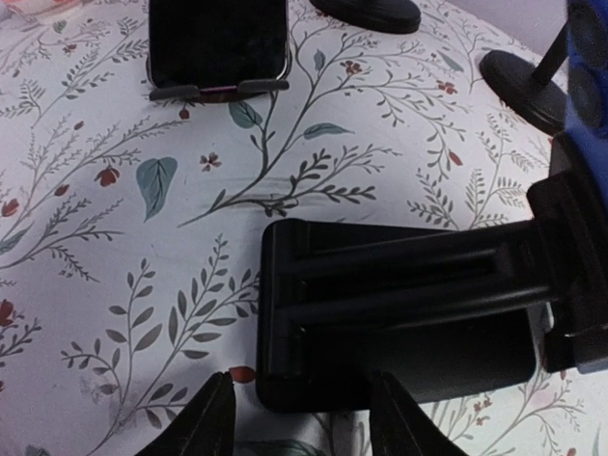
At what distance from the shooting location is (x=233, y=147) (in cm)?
15.0

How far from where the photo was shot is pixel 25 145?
0.13m

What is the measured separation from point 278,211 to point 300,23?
7.20 inches

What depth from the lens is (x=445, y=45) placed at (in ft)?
0.85

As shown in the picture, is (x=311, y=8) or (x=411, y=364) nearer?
(x=411, y=364)

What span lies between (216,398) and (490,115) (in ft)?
0.81

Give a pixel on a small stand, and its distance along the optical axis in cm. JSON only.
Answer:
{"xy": [218, 39], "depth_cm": 13.7}

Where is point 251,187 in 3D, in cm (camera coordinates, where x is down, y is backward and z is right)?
(-1.8, -14.1, -2.3)

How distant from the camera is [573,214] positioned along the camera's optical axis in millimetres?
72

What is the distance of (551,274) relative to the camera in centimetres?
7.2

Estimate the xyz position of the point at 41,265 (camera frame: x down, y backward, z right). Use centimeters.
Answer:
(1.6, -10.6, -10.9)

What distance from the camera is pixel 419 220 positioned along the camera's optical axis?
146 millimetres

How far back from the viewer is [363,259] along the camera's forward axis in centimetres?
9.1

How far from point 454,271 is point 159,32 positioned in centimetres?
16.1

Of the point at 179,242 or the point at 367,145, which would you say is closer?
the point at 179,242

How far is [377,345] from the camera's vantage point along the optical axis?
0.357 feet

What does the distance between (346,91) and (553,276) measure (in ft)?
0.52

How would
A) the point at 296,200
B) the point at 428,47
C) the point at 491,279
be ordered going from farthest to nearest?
the point at 428,47
the point at 296,200
the point at 491,279
